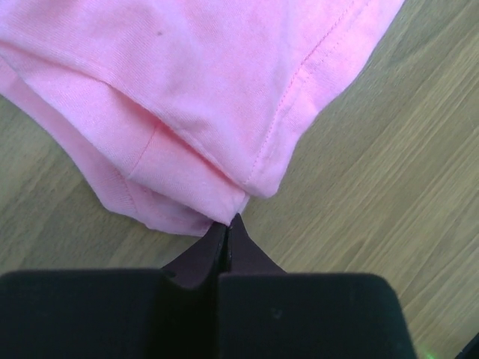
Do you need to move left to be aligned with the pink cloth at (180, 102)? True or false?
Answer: true
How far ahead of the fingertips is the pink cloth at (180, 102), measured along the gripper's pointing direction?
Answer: ~7 millimeters
